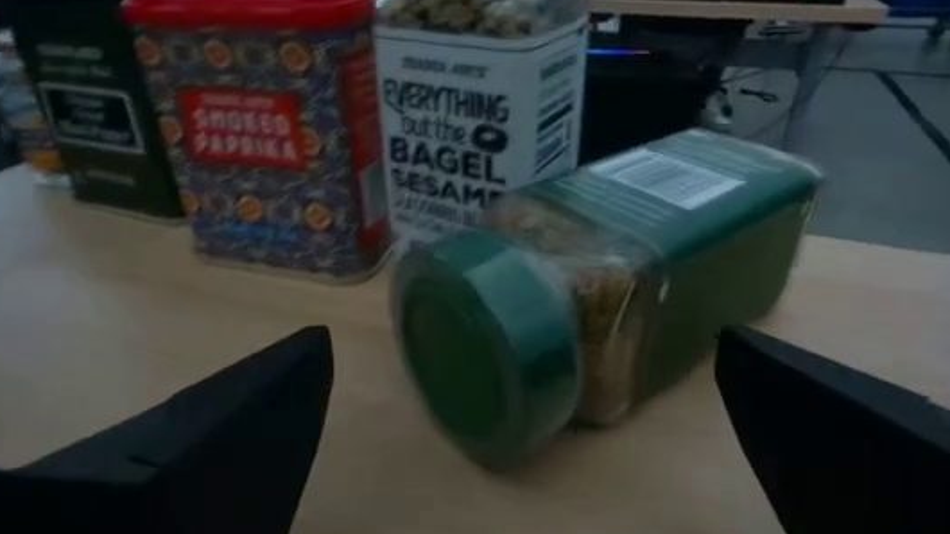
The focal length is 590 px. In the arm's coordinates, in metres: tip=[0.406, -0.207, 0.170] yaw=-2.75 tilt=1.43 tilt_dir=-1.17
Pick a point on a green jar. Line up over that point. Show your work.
Green jar: at (608, 282)
Where the gripper would land: (523, 347)
Gap right in the image ≈ 0.017 m
Gap up in the image ≈ 0.006 m
Image right, in the arm's axes = (cos(yaw), sin(yaw)) = (cos(-2.75), sin(-2.75)) = (-0.924, -0.382)
Image up, in the arm's axes = (-sin(yaw), cos(yaw)) = (0.382, -0.924)
Move = gap right × image right + gap up × image up = 0.017 × (-0.924, -0.382) + 0.006 × (0.382, -0.924) = (-0.013, -0.012) m
Target = tip + move = (0.406, -0.207) + (-0.013, -0.012) = (0.393, -0.219) m
Length of the move = √((-0.013)² + (-0.012)²) = 0.018 m
Lined up before moving (within 0.02 m)? 0.018 < 0.02, so yes
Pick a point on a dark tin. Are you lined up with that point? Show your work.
Dark tin: at (86, 85)
Where the gripper would land: (523, 347)
Gap right in the image ≈ -0.137 m
Gap up in the image ≈ 0.108 m
Image right, in the arm's axes = (cos(yaw), sin(yaw)) = (cos(-2.75), sin(-2.75)) = (-0.924, -0.382)
Image up, in the arm's axes = (-sin(yaw), cos(yaw)) = (0.382, -0.924)
Move = gap right × image right + gap up × image up = -0.137 × (-0.924, -0.382) + 0.108 × (0.382, -0.924) = (0.168, -0.047) m
Target = tip + move = (0.406, -0.207) + (0.168, -0.047) = (0.574, -0.254) m
Length of the move = √(0.168² + (-0.047)²) = 0.174 m
Lined up (within 0.02 m)? 0.174 ≥ 0.02, so no
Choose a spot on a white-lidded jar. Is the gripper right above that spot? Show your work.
White-lidded jar: at (481, 85)
Where the gripper would land: (523, 347)
Gap right in the image ≈ -0.005 m
Gap up in the image ≈ 0.042 m
Image right, in the arm's axes = (cos(yaw), sin(yaw)) = (cos(-2.75), sin(-2.75)) = (-0.924, -0.382)
Image up, in the arm's axes = (-sin(yaw), cos(yaw)) = (0.382, -0.924)
Move = gap right × image right + gap up × image up = -0.005 × (-0.924, -0.382) + 0.042 × (0.382, -0.924) = (0.021, -0.037) m
Target = tip + move = (0.406, -0.207) + (0.021, -0.037) = (0.427, -0.244) m
Length of the move = √(0.021² + (-0.037)²) = 0.043 m
Lined up (within 0.02 m)? 0.043 ≥ 0.02, so no
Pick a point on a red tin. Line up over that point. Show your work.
Red tin: at (257, 120)
Where the gripper would land: (523, 347)
Gap right in the image ≈ -0.066 m
Gap up in the image ≈ 0.067 m
Image right, in the arm's axes = (cos(yaw), sin(yaw)) = (cos(-2.75), sin(-2.75)) = (-0.924, -0.382)
Image up, in the arm's axes = (-sin(yaw), cos(yaw)) = (0.382, -0.924)
Move = gap right × image right + gap up × image up = -0.066 × (-0.924, -0.382) + 0.067 × (0.382, -0.924) = (0.087, -0.037) m
Target = tip + move = (0.406, -0.207) + (0.087, -0.037) = (0.493, -0.244) m
Length of the move = √(0.087² + (-0.037)²) = 0.095 m
Lined up before moving (within 0.02 m)? 0.095 ≥ 0.02, so no
